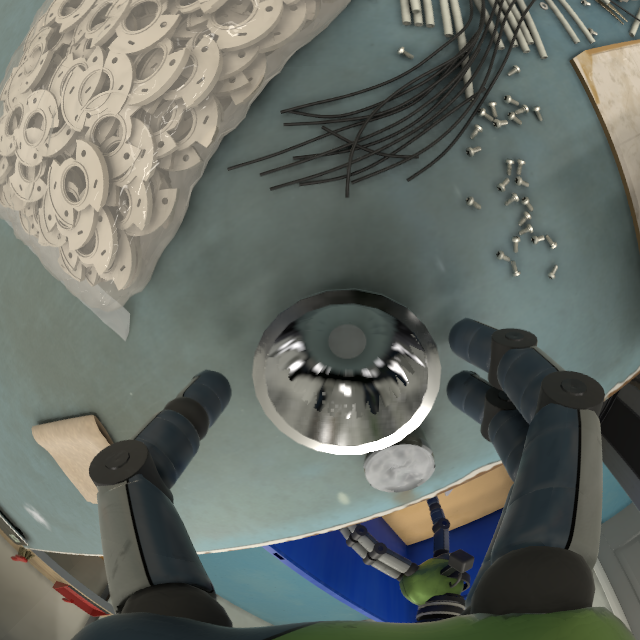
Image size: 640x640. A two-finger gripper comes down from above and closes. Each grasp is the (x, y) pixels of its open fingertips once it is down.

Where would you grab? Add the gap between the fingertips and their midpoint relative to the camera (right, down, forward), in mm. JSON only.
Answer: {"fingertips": [[252, 348], [442, 350]], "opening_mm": 90, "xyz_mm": [13, 14, 148]}

